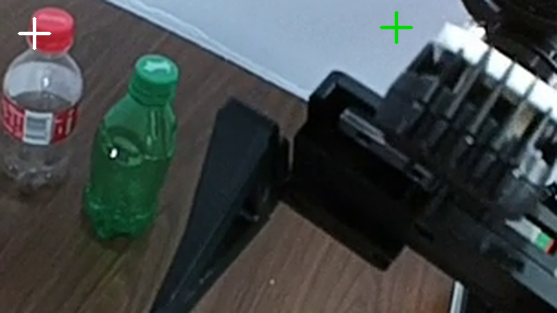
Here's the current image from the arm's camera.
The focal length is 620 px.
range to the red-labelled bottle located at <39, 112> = 41.7 centimetres.
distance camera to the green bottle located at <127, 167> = 42.6 centimetres.
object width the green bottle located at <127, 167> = 5.8 centimetres.
